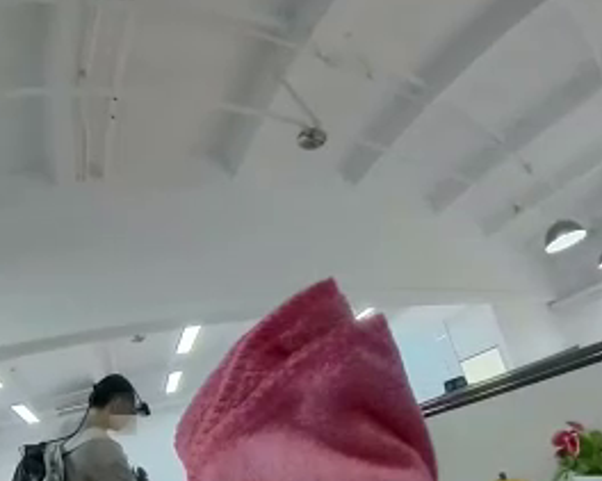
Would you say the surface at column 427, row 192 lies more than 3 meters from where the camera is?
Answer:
yes
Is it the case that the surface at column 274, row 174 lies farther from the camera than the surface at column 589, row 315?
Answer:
no
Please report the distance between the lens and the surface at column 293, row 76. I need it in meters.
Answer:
2.99 meters
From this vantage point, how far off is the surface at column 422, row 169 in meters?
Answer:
4.27 meters
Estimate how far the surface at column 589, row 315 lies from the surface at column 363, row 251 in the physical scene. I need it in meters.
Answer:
4.30 meters
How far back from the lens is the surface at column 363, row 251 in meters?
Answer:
3.72 meters
